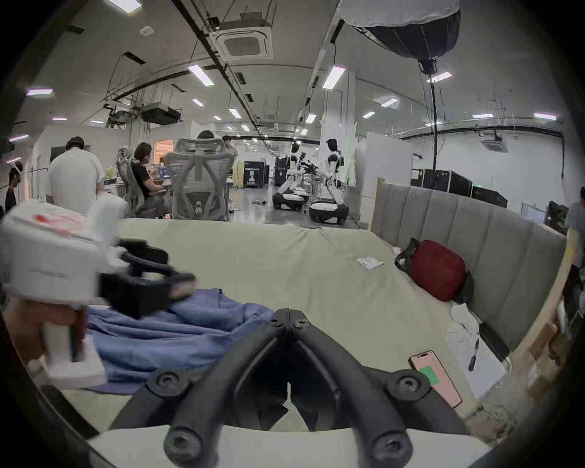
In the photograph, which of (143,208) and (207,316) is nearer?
(207,316)

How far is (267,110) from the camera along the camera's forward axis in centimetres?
666.5

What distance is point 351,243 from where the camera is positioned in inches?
34.18

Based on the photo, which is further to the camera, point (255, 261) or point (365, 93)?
point (365, 93)

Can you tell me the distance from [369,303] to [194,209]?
126.8 cm

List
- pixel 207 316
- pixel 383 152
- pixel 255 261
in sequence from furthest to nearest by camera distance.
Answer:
1. pixel 383 152
2. pixel 255 261
3. pixel 207 316

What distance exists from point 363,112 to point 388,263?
759.2 cm

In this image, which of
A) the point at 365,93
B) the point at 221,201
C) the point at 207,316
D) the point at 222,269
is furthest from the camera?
the point at 365,93

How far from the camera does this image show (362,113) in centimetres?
565.8

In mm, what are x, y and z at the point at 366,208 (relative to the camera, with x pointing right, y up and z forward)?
(1376, 475, 3024)

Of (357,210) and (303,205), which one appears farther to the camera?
(303,205)

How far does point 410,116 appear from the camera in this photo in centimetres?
527.4

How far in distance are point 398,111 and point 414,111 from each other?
2.505 feet

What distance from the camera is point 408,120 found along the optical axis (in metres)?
5.509

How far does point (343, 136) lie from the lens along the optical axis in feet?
16.954

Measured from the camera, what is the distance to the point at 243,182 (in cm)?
656.1

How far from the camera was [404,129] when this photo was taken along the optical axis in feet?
19.285

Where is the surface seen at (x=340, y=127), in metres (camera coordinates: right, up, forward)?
(1.652, 3.663, 5.066)

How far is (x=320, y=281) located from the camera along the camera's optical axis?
1.749ft

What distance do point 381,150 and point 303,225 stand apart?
196.2 cm

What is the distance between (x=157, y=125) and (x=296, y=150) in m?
6.522

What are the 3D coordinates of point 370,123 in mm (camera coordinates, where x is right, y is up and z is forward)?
(3303, 4688, 5923)

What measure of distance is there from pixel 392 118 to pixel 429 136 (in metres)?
1.807
